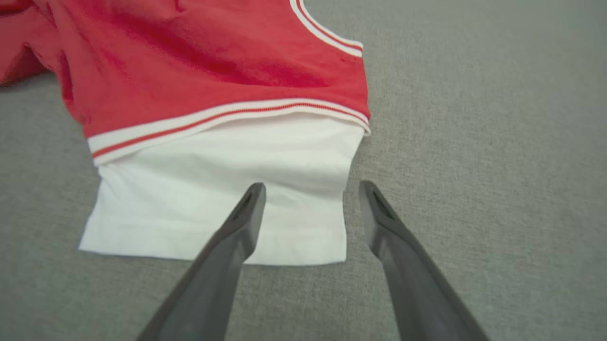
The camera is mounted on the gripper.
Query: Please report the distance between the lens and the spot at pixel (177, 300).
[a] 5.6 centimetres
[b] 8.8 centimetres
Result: a
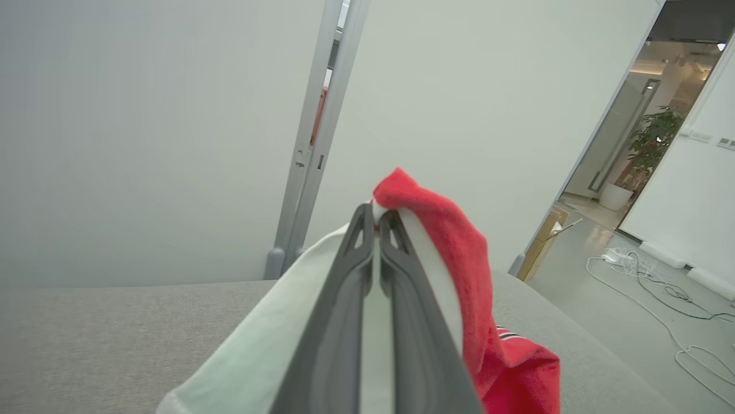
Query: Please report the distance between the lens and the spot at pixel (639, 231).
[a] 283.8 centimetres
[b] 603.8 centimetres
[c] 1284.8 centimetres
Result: a
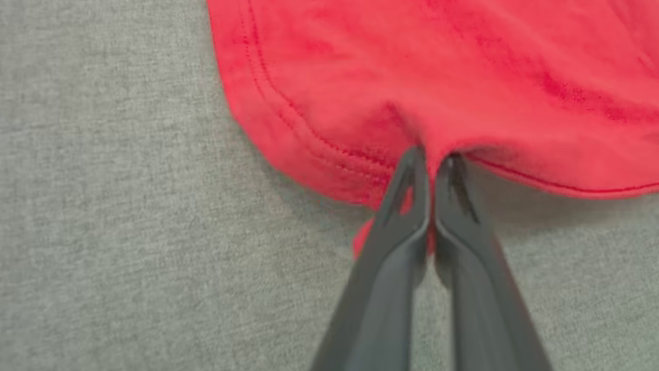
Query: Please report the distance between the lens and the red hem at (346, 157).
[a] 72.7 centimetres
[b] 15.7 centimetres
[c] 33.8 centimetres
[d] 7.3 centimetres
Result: b
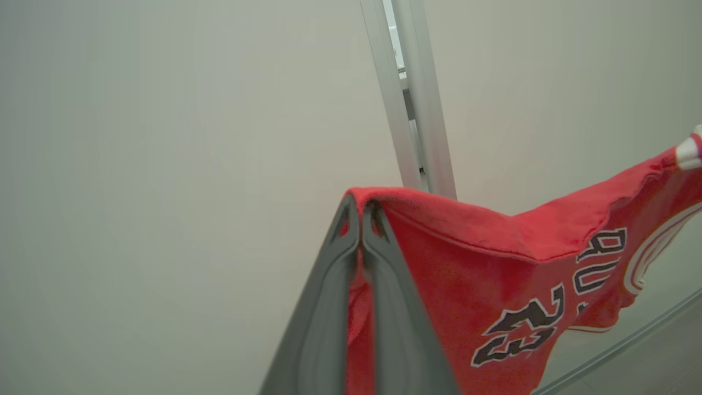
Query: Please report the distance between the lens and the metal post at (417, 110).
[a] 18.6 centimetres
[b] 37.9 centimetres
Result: b
